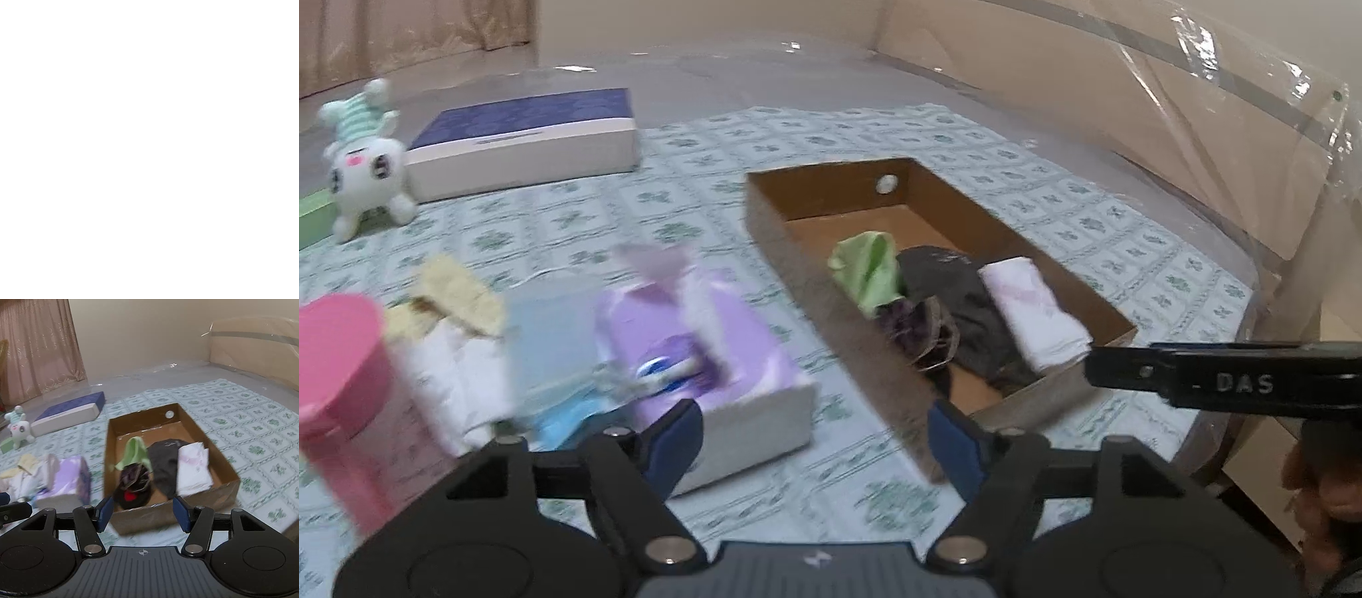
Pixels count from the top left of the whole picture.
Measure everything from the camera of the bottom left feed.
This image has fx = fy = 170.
Looking at the small green box at x=8, y=445 and the purple tissue box at x=67, y=481, what sits nearer the lens is the purple tissue box.
The image puts the open cardboard box at x=222, y=459 at a depth of 28.9 cm.
The z-distance from the camera to the dark grey garment at x=164, y=464 is 34.4 cm.
Relative to the camera, the green cloth at x=135, y=452 sits at a depth of 38.2 cm.
The folded white cloth at x=193, y=468 is at a depth of 29.8 cm.
Looking through the camera, the white plush toy at x=19, y=429 is about 61.0 cm away.
Between the surface at x=134, y=333 and the surface at x=98, y=543, the one that comes first in depth is the surface at x=98, y=543.
